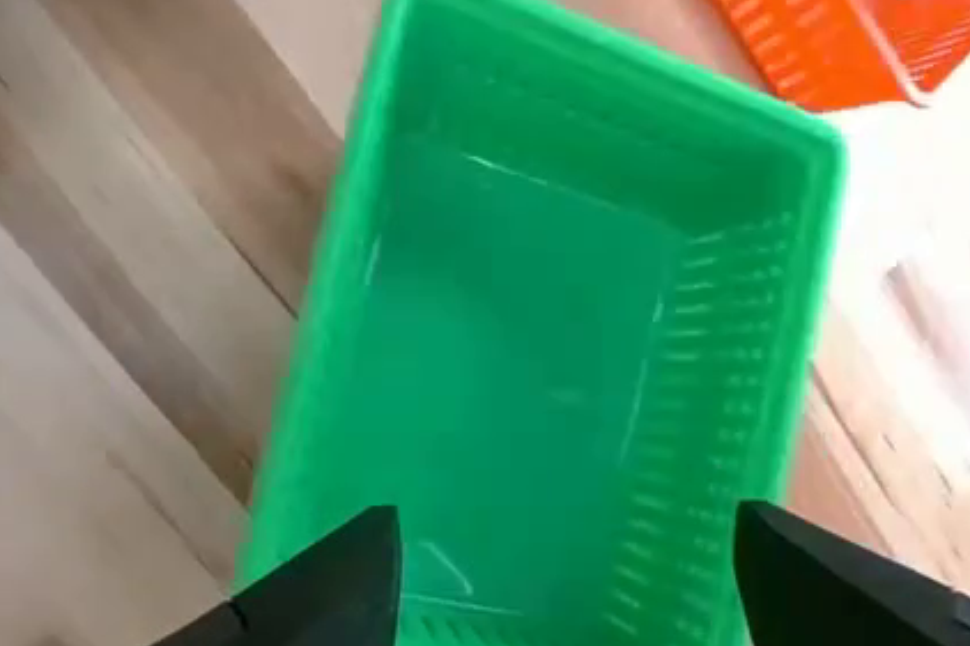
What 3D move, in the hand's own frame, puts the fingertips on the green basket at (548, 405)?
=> right by 2 millimeters, down by 26 millimeters, forward by 120 millimeters
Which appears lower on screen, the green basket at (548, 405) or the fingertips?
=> the fingertips
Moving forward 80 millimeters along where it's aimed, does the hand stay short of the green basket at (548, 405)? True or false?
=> true
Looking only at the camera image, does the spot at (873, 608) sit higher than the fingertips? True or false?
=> false
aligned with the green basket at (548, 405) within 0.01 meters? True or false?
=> false
